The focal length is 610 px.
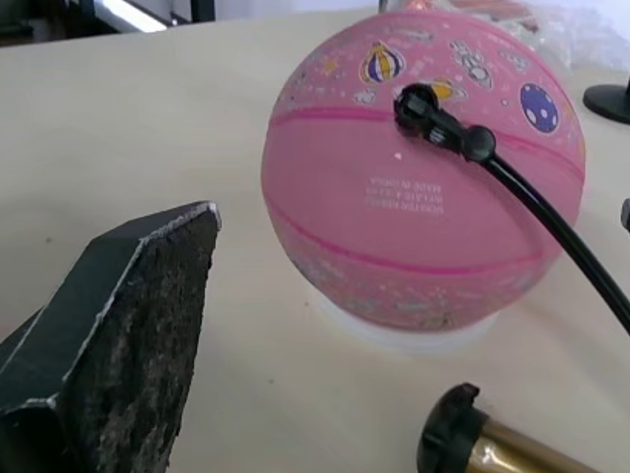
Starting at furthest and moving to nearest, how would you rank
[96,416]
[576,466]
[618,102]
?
[618,102] → [576,466] → [96,416]

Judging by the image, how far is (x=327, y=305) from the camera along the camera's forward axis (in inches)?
13.76

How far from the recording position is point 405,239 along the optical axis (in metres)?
0.265

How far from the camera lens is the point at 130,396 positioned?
72 millimetres

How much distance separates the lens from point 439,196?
0.844 feet

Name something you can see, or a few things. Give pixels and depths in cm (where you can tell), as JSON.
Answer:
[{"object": "white ring", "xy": [413, 341]}, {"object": "black fitting", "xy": [435, 120], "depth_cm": 24.4}]

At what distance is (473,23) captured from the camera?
28.8 cm

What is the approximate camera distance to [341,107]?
0.269 meters

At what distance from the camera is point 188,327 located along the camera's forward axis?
91 mm

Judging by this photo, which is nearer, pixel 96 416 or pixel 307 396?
pixel 96 416

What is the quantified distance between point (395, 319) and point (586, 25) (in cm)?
56.9

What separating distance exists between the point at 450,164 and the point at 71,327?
21.1 centimetres

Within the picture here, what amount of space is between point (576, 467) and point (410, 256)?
0.356 ft

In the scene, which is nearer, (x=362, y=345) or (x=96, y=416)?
(x=96, y=416)

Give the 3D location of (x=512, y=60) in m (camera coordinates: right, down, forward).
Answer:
(0.095, -0.084, 0.278)

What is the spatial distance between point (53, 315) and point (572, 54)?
74.6 cm

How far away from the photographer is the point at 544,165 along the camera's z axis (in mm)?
270

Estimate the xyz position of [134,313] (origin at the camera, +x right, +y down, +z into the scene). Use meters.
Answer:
(-0.021, 0.009, 0.072)
